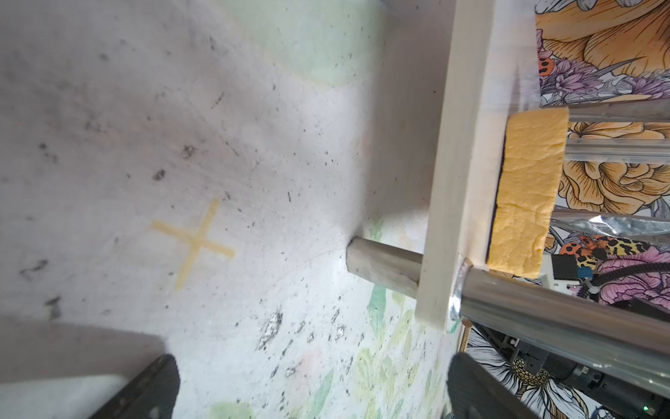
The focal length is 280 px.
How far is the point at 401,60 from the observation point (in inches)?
7.91

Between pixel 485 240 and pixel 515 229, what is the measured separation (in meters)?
0.02

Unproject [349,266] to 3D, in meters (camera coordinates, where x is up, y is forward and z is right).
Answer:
(-0.035, 0.182, 0.009)

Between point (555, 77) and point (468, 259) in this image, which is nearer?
point (468, 259)

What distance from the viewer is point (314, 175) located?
14.2 centimetres

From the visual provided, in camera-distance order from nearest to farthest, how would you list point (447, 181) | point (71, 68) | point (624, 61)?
1. point (71, 68)
2. point (447, 181)
3. point (624, 61)

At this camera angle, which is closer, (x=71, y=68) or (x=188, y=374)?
(x=71, y=68)

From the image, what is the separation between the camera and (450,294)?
135mm

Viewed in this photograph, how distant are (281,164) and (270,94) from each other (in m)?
0.03

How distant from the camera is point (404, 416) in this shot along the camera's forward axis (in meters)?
0.35

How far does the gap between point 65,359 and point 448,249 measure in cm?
14.2

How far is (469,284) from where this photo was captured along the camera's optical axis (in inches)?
5.55

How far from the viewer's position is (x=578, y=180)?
0.77 meters

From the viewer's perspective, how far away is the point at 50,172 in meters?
0.06

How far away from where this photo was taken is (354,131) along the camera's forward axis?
167 mm

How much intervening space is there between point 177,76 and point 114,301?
0.07m

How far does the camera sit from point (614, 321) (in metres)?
0.12

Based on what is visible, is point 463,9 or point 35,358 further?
point 463,9

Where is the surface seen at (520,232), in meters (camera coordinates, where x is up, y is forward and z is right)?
(-0.015, 0.205, 0.129)

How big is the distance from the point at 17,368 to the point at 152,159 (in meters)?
0.06

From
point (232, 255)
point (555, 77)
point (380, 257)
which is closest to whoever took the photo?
point (232, 255)

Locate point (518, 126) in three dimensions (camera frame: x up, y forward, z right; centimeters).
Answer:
(5.2, 19.5, 12.2)
